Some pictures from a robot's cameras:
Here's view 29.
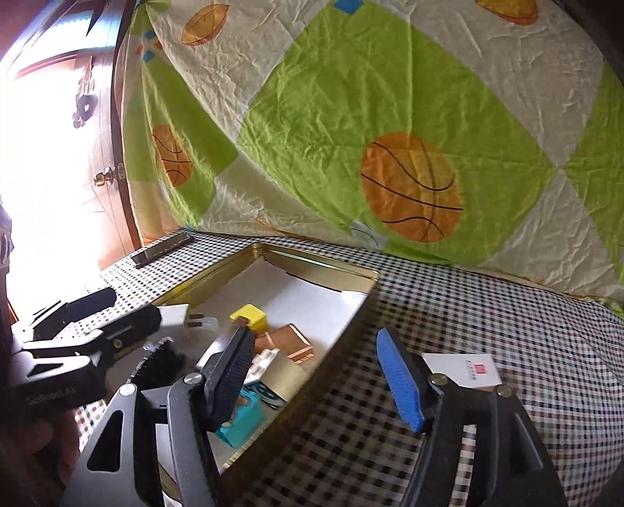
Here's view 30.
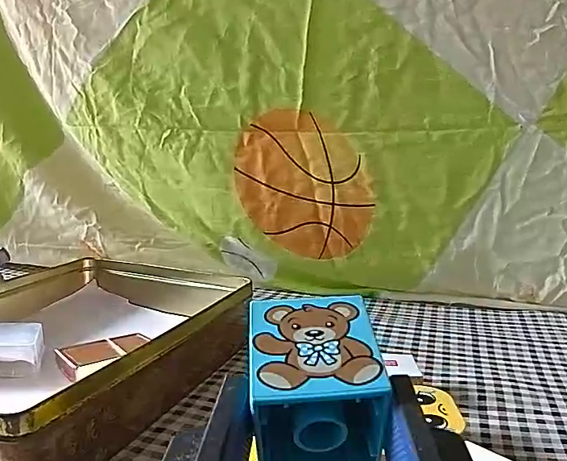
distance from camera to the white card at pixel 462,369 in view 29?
16.7 cm
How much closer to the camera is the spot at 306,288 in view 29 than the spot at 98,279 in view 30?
17.5 cm
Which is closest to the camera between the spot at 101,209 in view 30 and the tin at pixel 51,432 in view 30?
the tin at pixel 51,432 in view 30
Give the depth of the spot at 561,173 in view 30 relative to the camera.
47.0 cm
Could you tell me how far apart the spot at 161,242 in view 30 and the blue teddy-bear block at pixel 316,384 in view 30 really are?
51.4 cm
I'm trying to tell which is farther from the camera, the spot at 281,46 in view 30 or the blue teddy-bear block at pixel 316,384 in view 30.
the spot at 281,46 in view 30
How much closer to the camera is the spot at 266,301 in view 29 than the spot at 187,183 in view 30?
25.6 cm
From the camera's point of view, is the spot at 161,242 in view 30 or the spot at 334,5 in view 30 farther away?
the spot at 161,242 in view 30
